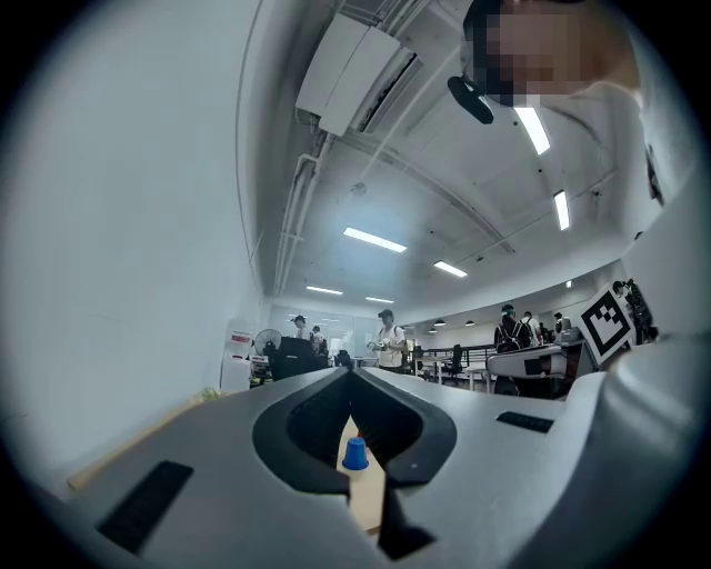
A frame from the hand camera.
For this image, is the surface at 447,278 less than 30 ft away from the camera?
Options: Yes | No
Yes
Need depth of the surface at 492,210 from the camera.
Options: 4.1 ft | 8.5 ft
8.5 ft
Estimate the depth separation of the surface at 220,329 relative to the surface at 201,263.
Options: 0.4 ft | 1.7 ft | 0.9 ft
1.7 ft
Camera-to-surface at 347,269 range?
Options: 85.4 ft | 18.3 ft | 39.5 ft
18.3 ft
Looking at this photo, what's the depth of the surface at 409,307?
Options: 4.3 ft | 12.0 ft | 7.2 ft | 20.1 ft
20.1 ft
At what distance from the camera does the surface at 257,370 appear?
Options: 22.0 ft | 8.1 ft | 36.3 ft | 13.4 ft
8.1 ft
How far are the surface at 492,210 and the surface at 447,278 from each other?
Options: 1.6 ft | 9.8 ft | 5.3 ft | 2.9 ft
9.8 ft
